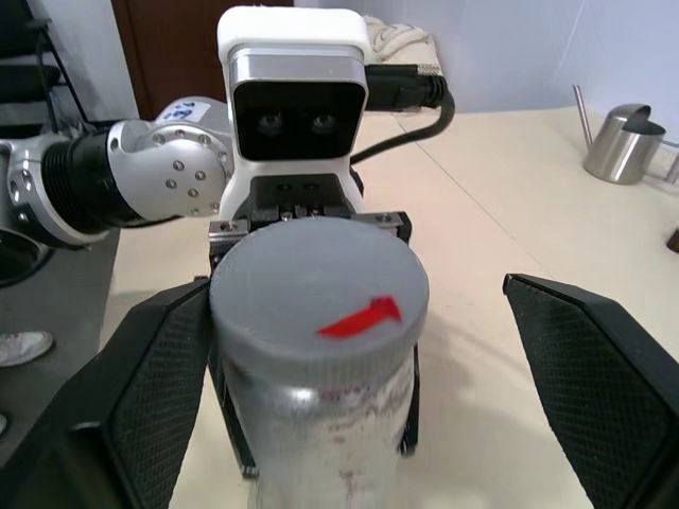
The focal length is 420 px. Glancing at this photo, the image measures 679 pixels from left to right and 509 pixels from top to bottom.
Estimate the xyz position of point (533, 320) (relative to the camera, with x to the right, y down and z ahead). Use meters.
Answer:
(0.043, 0.015, 0.091)

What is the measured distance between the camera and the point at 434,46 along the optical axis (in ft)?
3.67

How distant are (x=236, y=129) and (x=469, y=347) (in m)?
0.27

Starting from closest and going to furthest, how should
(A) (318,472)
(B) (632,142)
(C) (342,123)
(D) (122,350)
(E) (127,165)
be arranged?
(D) (122,350) → (A) (318,472) → (C) (342,123) → (E) (127,165) → (B) (632,142)

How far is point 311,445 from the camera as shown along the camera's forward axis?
0.09m

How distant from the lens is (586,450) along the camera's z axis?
7.3 centimetres

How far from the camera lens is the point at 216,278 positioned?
94 millimetres

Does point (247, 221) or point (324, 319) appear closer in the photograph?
point (324, 319)

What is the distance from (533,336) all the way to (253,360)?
0.06 meters

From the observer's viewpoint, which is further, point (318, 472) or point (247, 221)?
point (247, 221)

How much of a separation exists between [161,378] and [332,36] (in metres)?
0.12

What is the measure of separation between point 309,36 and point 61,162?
6.83 inches

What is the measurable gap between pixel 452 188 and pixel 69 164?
443mm

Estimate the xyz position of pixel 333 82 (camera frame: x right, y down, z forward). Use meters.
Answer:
(0.000, -0.053, 0.129)

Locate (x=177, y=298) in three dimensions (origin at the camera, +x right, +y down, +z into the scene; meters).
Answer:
(-0.029, 0.008, 0.077)

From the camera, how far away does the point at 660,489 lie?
61mm

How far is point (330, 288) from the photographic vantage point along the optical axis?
0.09 meters

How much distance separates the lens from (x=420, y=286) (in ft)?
0.30

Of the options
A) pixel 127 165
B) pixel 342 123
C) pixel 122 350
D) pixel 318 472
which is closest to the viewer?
pixel 122 350

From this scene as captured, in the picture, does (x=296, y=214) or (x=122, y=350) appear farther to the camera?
(x=296, y=214)

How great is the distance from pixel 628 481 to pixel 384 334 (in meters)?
0.04

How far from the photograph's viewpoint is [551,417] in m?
0.08

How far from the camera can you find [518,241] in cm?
46.3
